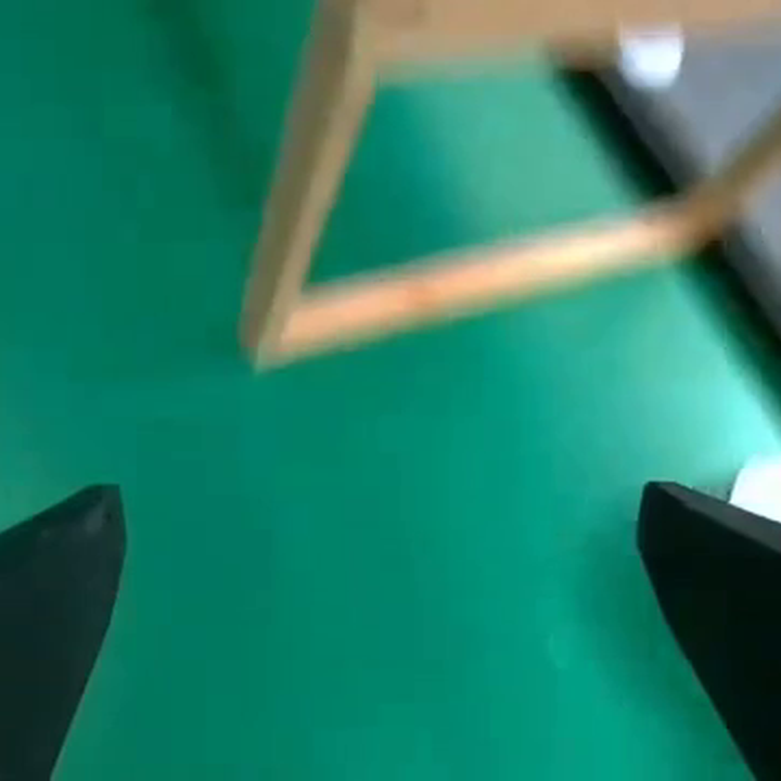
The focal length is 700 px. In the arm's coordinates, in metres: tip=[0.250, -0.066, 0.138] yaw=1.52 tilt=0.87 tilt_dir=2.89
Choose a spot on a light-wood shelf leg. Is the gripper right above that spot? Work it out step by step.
Light-wood shelf leg: at (333, 98)
Going straight down, the gripper lands at: (249, 649)
Error right in the image: about -0.005 m (measured parallel to the ground, though from here the point appears right of the landing spot)
Error up in the image: about 0.103 m
Image right, in the arm's axes = (cos(yaw), sin(yaw)) = (cos(1.52), sin(1.52)) = (0.051, 0.999)
Image up, in the arm's axes = (-sin(yaw), cos(yaw)) = (-0.999, 0.051)
Move = error right * image right + error up * image up = -0.005 * (0.051, 0.999) + 0.103 * (-0.999, 0.051) = (-0.103, 0.000) m
Goal = tip + move = (0.250, -0.066) + (-0.103, 0.000) = (0.147, -0.066) m
Distance to move = sqrt((-0.103)^2 + 0.000^2) = 0.103 m
Lined up (within 0.02 m)? 0.103 >= 0.02, so no
